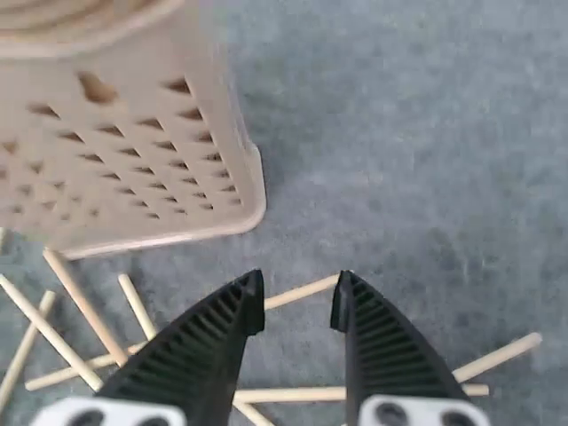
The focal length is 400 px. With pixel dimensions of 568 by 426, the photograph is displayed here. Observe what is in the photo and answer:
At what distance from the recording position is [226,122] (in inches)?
6.47

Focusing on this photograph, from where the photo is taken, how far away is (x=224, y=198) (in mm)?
213

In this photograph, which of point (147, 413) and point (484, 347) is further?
point (484, 347)

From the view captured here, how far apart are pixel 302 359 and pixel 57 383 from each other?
0.136 meters

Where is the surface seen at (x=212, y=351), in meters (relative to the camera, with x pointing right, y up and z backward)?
(-0.019, -0.032, -0.093)

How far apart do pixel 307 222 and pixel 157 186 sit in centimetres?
9.4

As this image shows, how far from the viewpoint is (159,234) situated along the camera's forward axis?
0.804 feet

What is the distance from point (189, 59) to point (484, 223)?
0.617 ft

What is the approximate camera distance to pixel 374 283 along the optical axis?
229mm

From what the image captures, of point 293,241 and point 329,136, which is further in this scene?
point 329,136

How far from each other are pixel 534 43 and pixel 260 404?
310 mm

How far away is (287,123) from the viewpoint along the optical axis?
282 mm

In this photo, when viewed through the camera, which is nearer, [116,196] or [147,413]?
[147,413]

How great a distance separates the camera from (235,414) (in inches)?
8.12

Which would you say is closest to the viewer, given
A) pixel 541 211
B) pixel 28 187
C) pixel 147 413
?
pixel 147 413

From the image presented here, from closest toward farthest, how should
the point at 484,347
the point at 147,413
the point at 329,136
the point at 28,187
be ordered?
1. the point at 147,413
2. the point at 28,187
3. the point at 484,347
4. the point at 329,136

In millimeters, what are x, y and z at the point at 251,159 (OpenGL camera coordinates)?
(-26, 35, -256)

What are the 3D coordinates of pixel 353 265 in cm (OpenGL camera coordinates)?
(3.6, -3.1, -23.4)

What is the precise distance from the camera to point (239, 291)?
0.387ft

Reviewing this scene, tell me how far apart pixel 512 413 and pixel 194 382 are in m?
0.180

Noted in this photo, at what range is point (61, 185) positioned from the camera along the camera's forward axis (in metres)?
0.179

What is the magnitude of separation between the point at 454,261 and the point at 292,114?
147 millimetres

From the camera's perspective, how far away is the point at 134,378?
3.25 inches
